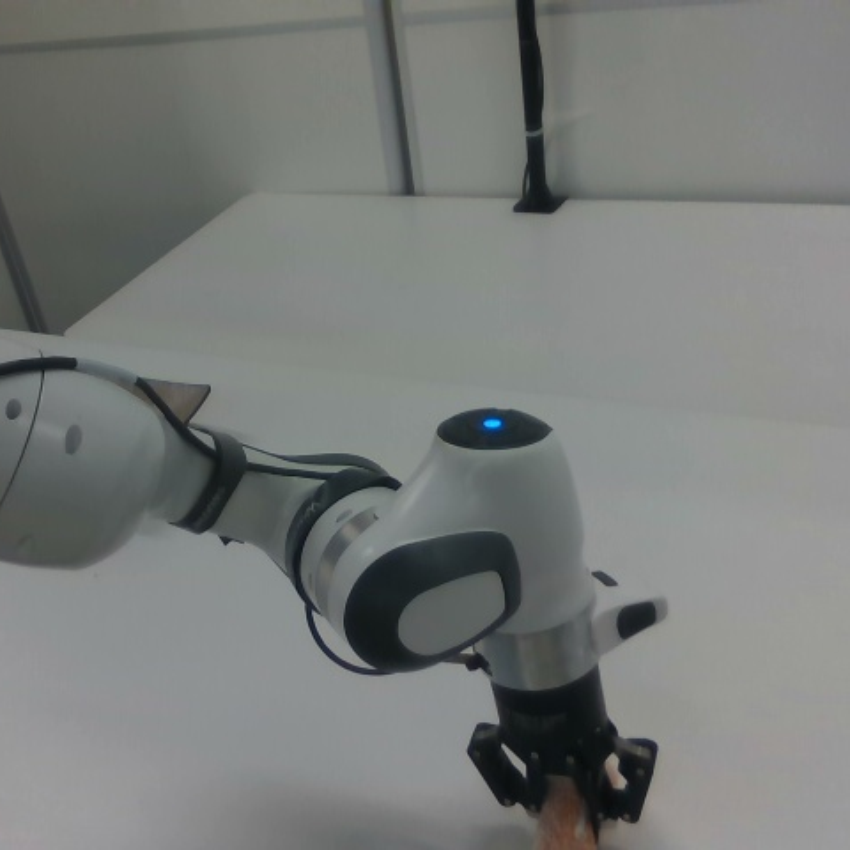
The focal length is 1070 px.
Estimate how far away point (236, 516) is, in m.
0.695
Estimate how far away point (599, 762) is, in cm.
74.5
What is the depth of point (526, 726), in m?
0.722
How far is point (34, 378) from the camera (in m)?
0.519
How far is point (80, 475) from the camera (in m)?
0.516
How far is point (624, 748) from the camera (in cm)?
74.1
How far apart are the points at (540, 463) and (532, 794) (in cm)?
28.8
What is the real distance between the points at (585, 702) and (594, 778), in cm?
9.2
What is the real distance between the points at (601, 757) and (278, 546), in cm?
26.8
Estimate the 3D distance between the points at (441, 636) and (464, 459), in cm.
10.5
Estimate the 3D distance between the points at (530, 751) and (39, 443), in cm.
43.9
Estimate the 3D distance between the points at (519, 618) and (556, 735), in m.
0.102
